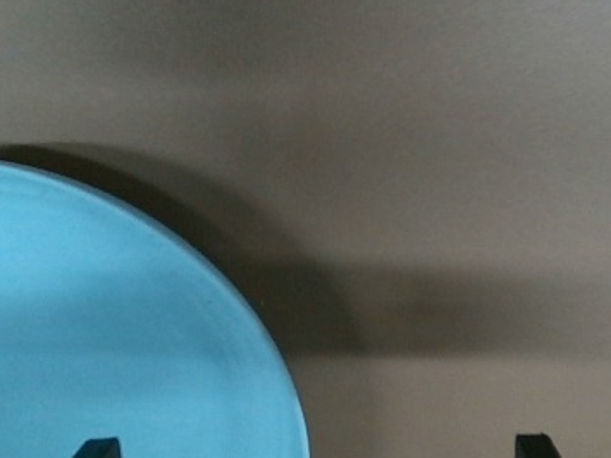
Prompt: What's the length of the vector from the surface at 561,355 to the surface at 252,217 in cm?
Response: Straight line: 11.5 centimetres.

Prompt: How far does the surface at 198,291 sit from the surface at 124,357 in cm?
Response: Straight line: 4.0 centimetres.

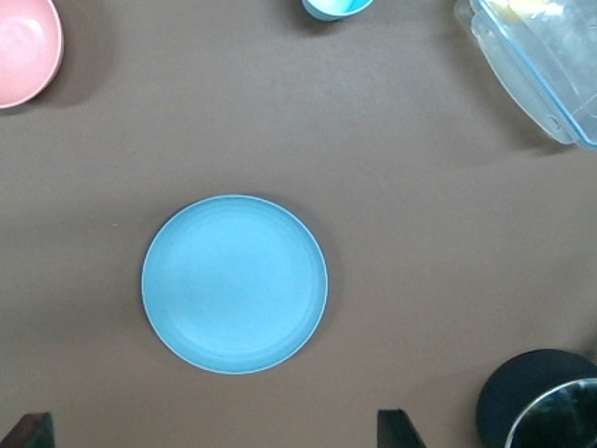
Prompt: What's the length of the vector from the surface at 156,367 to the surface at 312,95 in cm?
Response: Straight line: 35.3 centimetres.

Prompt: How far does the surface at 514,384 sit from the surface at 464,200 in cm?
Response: Straight line: 20.8 centimetres.

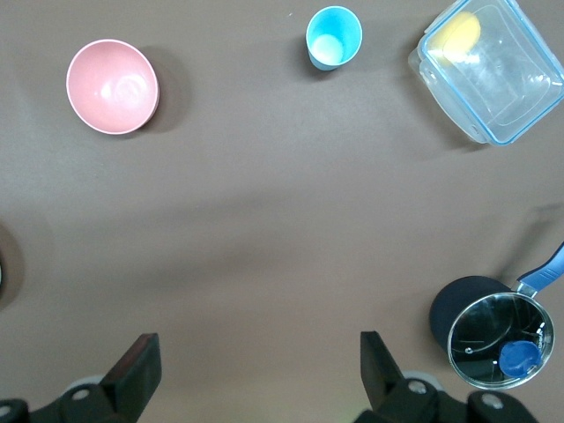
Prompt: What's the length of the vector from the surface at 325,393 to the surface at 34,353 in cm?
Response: Straight line: 56.6 centimetres.

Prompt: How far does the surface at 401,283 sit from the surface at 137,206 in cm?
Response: Straight line: 49.1 centimetres.

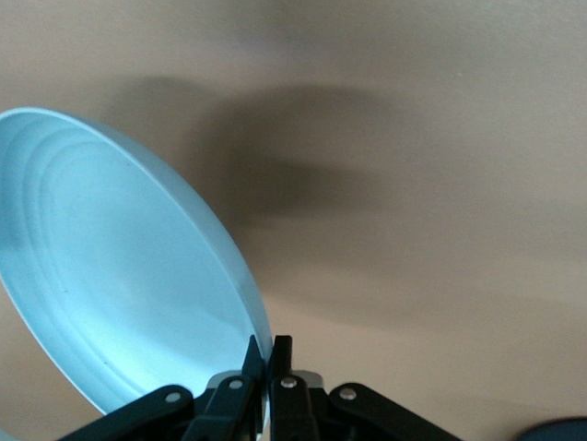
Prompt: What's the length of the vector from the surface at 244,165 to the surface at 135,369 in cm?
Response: Straight line: 15.3 centimetres.

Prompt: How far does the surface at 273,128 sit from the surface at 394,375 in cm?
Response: Straight line: 27.0 centimetres.

